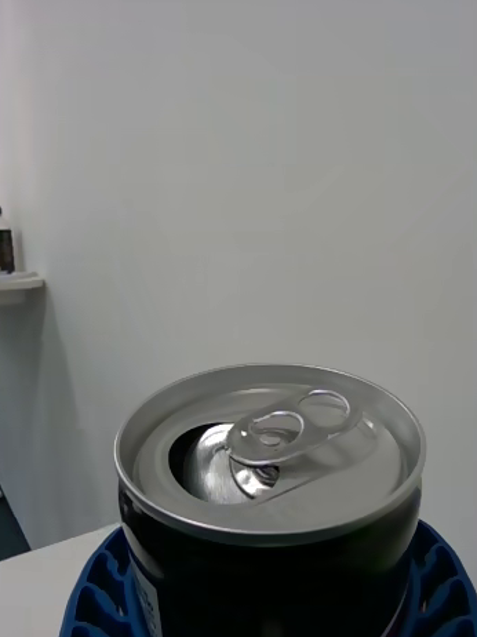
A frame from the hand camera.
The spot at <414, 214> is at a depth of 40.1 centimeters.
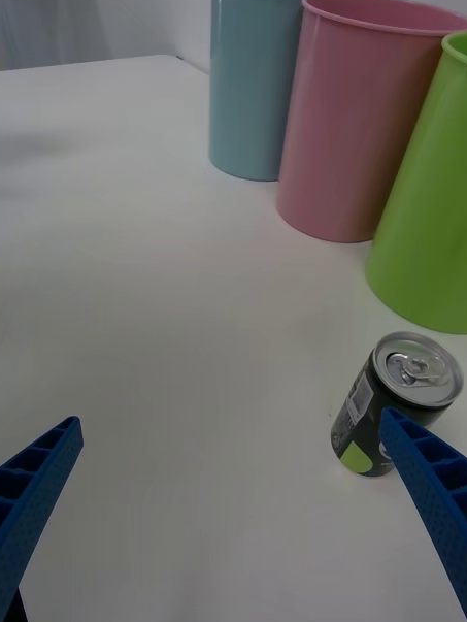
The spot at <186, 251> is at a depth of 45.8 centimeters.
